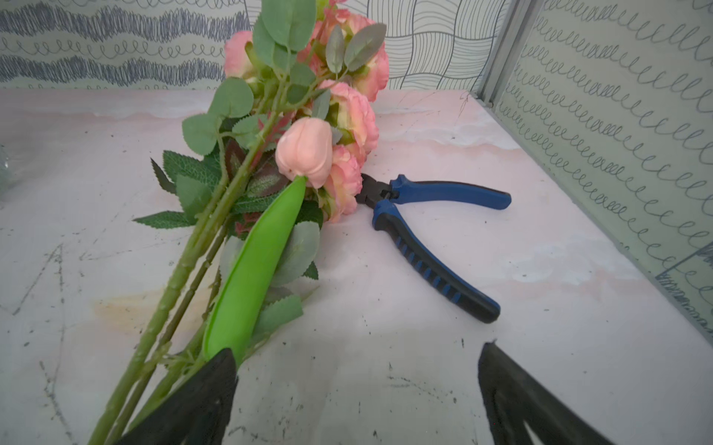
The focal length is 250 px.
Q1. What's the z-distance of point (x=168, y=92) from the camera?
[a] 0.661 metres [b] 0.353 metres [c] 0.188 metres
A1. b

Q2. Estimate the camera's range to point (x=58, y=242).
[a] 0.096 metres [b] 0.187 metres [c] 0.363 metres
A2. b

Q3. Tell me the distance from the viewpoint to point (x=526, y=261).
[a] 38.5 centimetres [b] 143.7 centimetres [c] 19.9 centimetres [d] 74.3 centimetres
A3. c

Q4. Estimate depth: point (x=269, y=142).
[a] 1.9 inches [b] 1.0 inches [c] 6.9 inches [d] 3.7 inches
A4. c

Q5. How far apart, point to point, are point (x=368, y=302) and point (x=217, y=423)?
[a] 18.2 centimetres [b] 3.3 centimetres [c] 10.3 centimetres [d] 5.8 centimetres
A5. c

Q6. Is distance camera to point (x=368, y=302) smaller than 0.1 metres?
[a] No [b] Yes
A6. a

